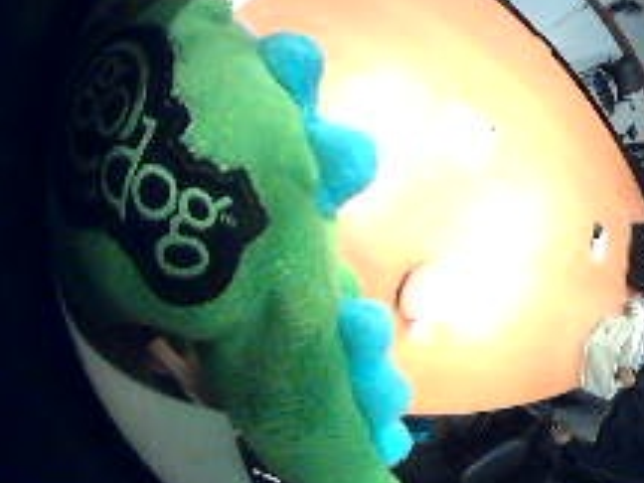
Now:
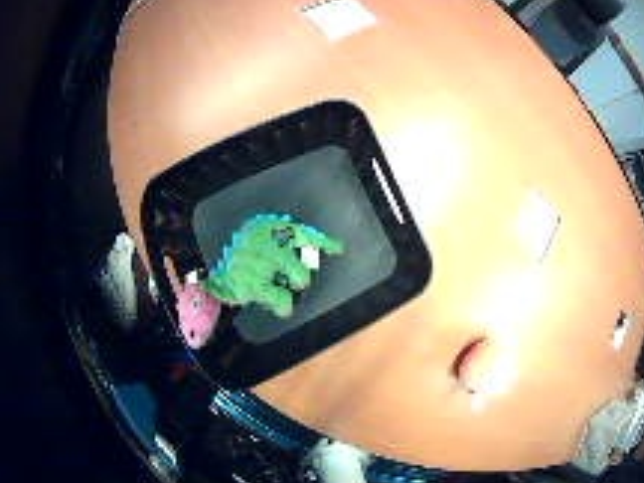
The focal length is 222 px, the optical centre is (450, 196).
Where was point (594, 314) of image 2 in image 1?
[565, 230]
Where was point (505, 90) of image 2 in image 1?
[411, 10]
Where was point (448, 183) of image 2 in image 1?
[351, 109]
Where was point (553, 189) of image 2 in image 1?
[482, 98]
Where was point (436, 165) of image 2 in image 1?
[335, 94]
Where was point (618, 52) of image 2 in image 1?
out of view
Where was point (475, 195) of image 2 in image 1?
[384, 115]
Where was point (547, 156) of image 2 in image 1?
[470, 66]
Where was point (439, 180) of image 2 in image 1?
[340, 108]
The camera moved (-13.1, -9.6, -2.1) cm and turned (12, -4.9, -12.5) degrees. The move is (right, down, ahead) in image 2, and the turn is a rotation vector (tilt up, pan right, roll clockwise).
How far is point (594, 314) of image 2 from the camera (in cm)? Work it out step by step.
Match in image 1: (565, 230)
Lens distortion: too large to triangulate
Depth ≈ 66.9 cm
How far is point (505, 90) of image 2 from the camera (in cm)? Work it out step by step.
Match in image 1: (411, 10)
Lens distortion: too large to triangulate
Depth ≈ 65.4 cm
